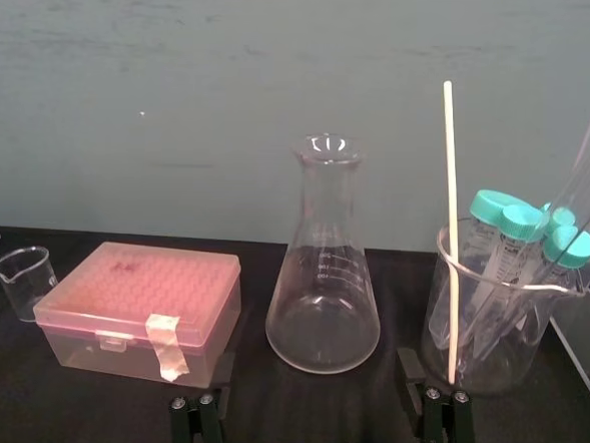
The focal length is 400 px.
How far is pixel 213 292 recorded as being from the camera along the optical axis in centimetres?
26.6

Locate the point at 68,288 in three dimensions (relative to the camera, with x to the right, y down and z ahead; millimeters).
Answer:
(-155, 46, 266)

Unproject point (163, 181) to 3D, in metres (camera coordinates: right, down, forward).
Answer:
(-0.231, -0.070, 0.694)

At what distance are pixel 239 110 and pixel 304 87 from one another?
0.348 feet

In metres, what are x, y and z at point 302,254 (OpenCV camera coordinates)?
(0.004, 0.020, 0.248)

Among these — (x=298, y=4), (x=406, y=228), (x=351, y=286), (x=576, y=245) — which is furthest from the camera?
(x=406, y=228)

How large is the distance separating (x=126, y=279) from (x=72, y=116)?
0.50 metres

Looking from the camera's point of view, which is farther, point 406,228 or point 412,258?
point 406,228

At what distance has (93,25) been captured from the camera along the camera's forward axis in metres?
0.57

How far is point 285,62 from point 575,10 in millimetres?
372

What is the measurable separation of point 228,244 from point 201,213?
0.33 m

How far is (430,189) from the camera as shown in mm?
638

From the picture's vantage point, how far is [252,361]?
27.9 centimetres

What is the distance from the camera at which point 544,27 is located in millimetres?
507

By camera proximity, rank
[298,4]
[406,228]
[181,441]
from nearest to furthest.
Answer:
1. [181,441]
2. [298,4]
3. [406,228]

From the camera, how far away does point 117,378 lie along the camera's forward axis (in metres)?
0.27

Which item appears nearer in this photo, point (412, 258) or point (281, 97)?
point (412, 258)

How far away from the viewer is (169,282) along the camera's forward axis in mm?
275

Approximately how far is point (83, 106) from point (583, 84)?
0.74m

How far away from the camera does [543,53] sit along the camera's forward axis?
1.710ft

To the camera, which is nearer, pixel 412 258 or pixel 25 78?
pixel 412 258

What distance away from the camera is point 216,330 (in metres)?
0.26

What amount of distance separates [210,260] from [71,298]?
0.312ft
